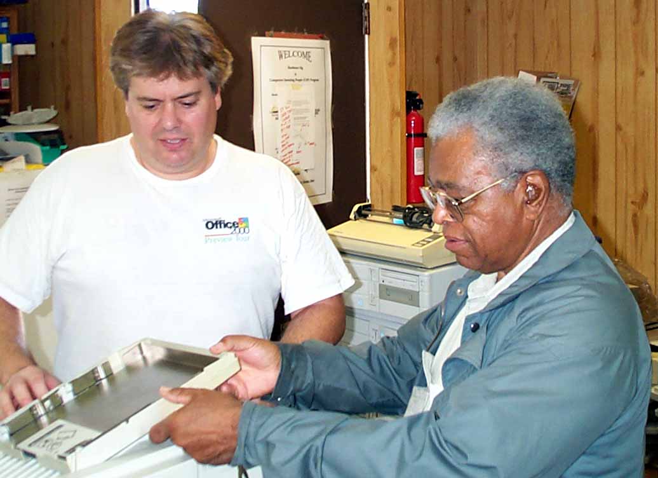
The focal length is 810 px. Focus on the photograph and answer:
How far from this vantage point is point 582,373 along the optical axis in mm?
1172

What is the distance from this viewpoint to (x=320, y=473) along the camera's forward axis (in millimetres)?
1238

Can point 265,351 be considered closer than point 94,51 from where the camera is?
Yes

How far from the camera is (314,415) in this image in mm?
1291

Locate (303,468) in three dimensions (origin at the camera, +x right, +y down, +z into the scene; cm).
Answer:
(-4, 35, 124)

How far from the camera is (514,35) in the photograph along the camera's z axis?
4.37m

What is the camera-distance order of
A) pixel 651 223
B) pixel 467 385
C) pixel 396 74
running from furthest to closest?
pixel 651 223 → pixel 396 74 → pixel 467 385

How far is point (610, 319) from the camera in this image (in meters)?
1.23

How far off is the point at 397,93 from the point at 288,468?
2059 millimetres

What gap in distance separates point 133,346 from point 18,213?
60 cm

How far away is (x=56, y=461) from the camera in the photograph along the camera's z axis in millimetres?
1005

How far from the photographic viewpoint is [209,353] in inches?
52.8

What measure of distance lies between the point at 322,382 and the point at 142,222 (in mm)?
517

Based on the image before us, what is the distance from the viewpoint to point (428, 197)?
59.1 inches

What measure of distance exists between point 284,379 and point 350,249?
1.00 m

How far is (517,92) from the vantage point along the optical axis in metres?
1.36

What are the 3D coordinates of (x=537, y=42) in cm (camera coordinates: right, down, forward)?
(110, -103, 426)

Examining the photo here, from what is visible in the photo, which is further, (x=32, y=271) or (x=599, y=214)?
(x=599, y=214)

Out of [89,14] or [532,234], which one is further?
[89,14]

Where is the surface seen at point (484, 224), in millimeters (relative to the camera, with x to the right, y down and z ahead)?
(266, -26, 1385)

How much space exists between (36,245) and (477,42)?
11.0 feet

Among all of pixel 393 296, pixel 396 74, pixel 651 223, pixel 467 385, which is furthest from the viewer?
pixel 651 223

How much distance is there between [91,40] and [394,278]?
1422mm
